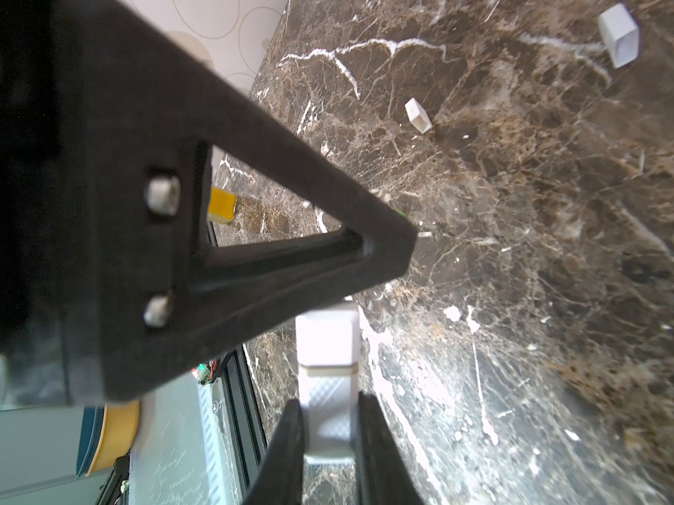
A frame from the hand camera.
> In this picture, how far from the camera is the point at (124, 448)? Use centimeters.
About 59.0 cm from the camera.
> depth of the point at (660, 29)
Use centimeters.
Close to 12.7 cm.
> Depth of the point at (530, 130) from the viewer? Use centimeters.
It's roughly 15.7 cm from the lens.
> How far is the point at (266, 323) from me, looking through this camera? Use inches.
The camera is 2.8 in from the point at (266, 323).
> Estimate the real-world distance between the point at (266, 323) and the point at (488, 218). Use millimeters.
Just about 144 mm.
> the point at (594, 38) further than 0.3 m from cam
no
